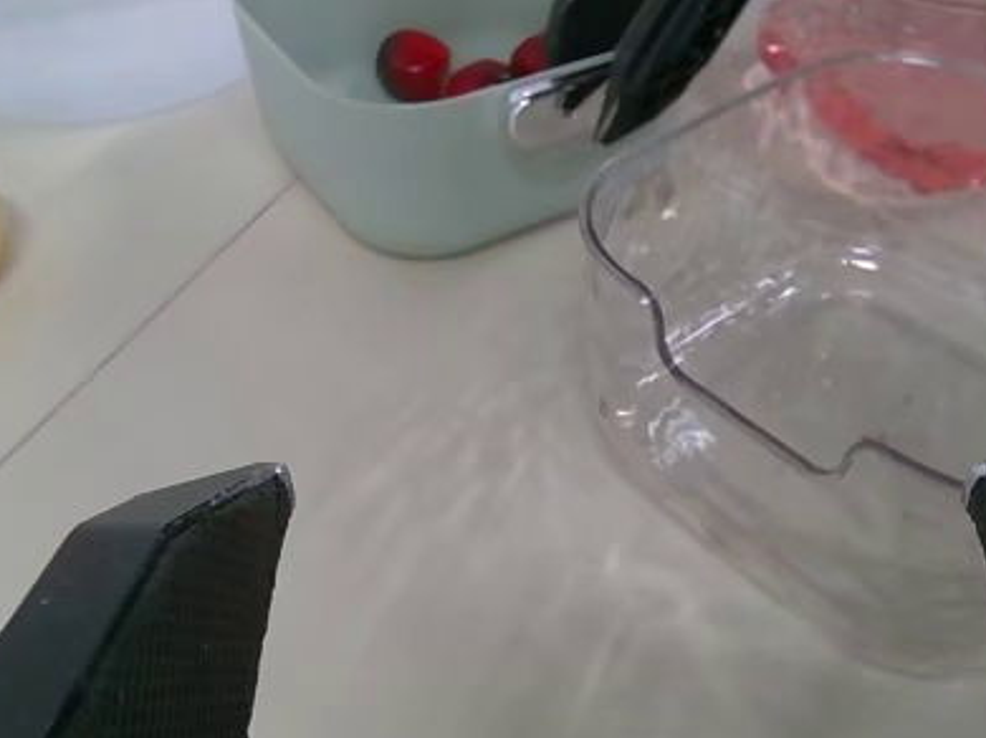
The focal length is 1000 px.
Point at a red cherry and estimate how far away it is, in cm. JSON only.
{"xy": [413, 61], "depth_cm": 41.8}
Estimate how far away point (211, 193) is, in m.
0.388
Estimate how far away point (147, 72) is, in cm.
41.8
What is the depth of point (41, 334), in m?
0.329
